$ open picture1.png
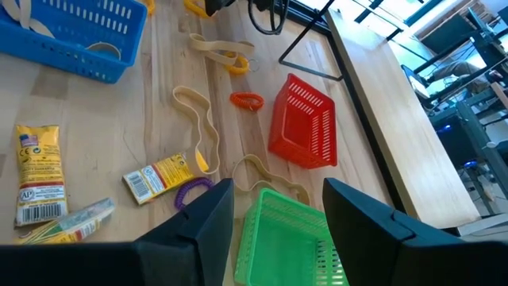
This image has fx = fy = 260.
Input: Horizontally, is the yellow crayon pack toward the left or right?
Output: left
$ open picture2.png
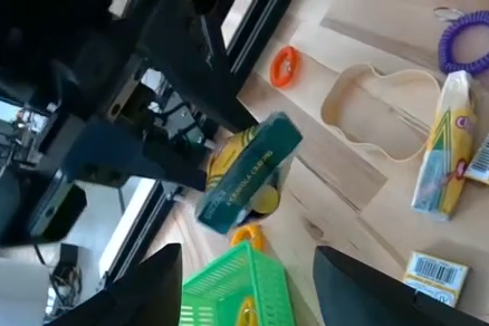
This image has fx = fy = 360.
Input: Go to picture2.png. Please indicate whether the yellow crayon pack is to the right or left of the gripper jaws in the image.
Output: right
